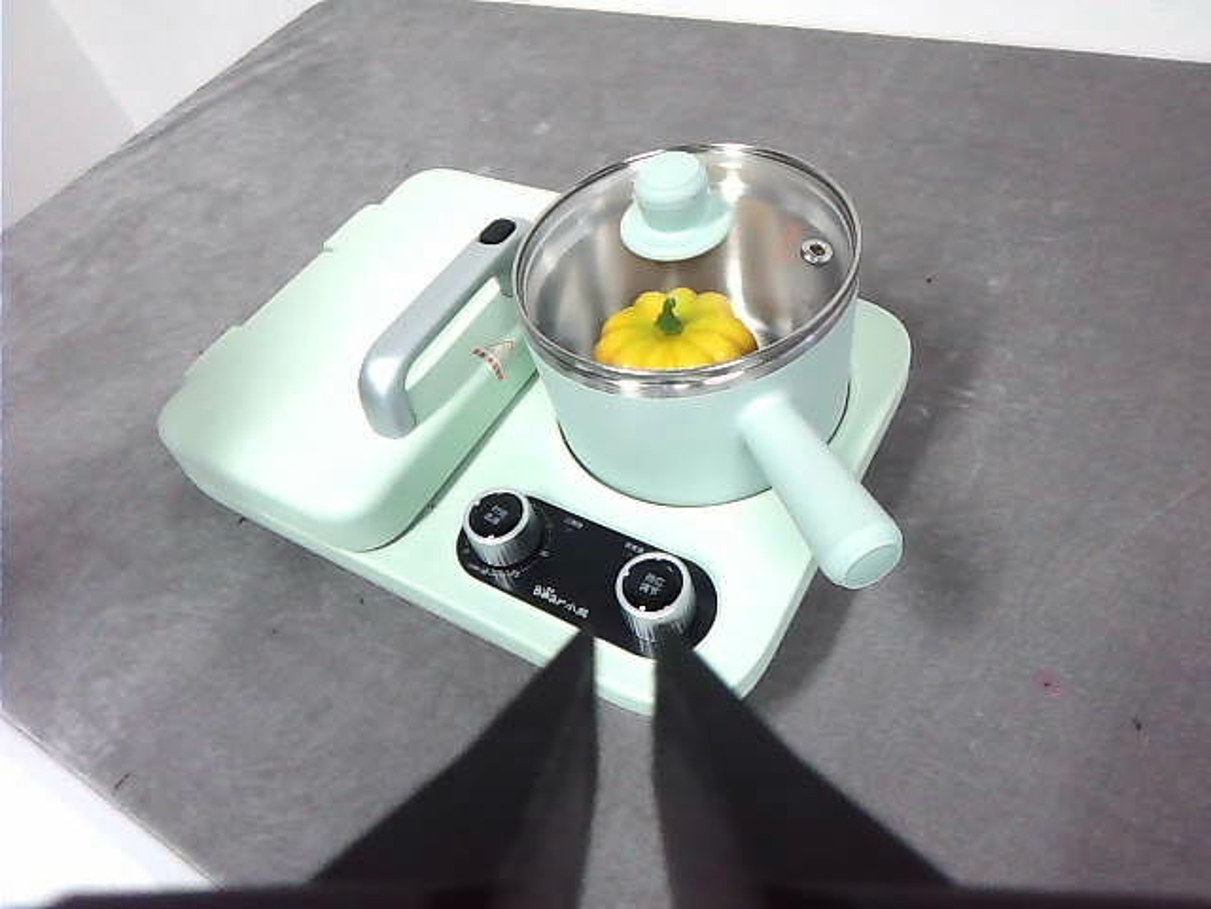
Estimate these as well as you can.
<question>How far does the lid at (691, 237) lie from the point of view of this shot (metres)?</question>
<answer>0.350 metres</answer>
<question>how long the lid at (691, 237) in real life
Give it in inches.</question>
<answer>5.8 inches</answer>
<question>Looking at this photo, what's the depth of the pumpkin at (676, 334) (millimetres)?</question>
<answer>395 millimetres</answer>
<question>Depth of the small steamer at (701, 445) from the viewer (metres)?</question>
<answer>0.366 metres</answer>
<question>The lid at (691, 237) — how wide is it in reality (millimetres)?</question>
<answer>98 millimetres</answer>
